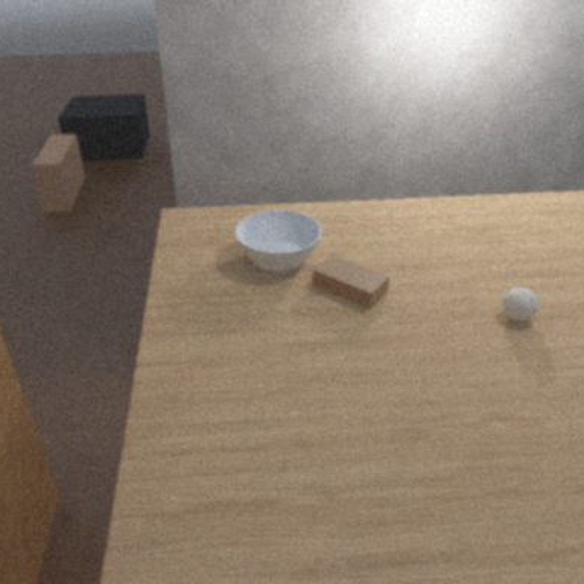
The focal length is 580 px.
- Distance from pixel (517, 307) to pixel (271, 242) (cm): 34.4 cm
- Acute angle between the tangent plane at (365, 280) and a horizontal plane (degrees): 1°
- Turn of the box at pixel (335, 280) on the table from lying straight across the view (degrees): 36°
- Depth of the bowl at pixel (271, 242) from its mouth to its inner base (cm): 4.0 cm
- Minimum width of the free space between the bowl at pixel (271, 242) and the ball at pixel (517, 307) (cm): 24.2 cm
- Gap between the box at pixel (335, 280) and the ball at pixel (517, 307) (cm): 13.7 cm
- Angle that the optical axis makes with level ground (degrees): 36°
